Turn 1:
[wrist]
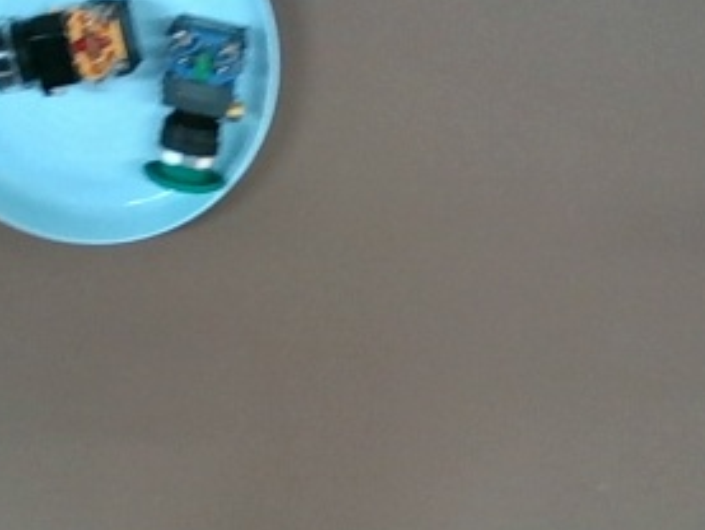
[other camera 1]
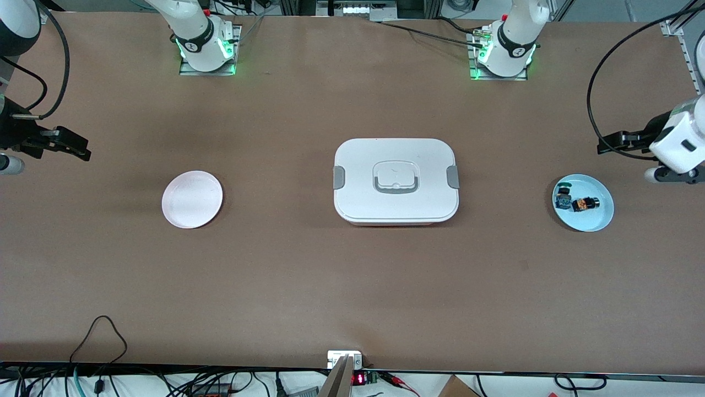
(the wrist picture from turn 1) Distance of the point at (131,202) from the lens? Looks like 19.1 inches.
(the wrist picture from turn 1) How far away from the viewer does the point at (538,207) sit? Close to 19.4 inches.
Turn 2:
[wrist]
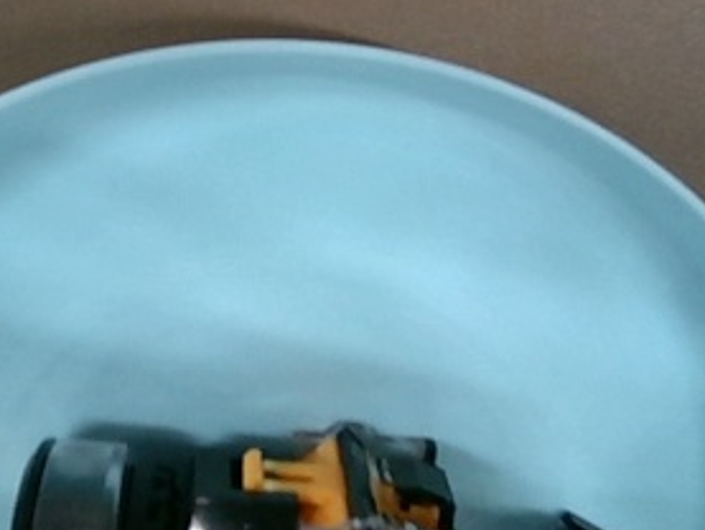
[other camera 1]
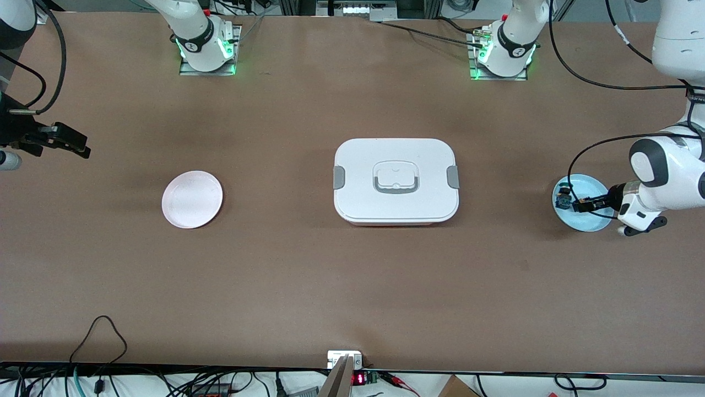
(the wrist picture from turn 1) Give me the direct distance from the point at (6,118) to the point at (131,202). Approximately 2.9 inches.
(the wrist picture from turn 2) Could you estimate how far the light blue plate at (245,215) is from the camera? I'd estimate 6.1 inches.
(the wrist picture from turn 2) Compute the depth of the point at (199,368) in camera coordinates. 6.5 inches, roughly.
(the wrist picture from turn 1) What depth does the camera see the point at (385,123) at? The camera is 18.8 inches from the point at (385,123).
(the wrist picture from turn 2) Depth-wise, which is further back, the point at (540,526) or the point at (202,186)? The more distant is the point at (540,526).
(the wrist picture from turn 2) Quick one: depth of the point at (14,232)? Estimated at 6.0 inches.
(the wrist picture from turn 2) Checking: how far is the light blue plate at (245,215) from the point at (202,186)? The distance is about 0.3 inches.
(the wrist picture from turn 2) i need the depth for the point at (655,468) 7.0 inches, roughly.
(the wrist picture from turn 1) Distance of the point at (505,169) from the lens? Looks like 19.1 inches.
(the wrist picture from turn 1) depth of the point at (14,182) Depth: 19.1 inches.
